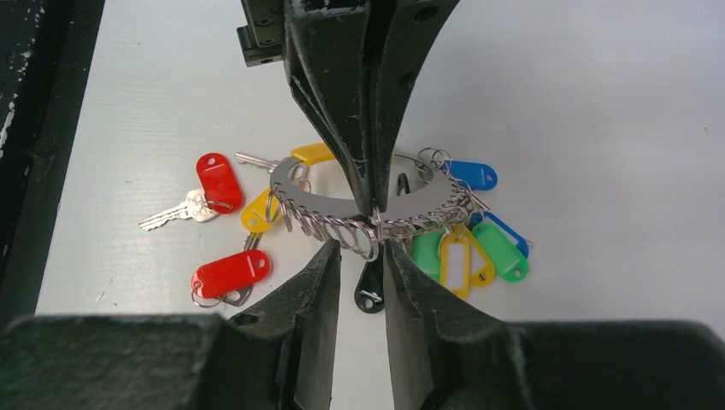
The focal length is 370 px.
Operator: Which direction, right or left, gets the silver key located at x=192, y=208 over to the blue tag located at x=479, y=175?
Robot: right
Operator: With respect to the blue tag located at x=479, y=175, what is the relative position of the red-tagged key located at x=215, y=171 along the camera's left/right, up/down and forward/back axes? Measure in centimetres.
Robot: 19.2 left, 0.1 up, 2.2 back
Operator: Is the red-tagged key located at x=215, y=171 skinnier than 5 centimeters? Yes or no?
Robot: yes
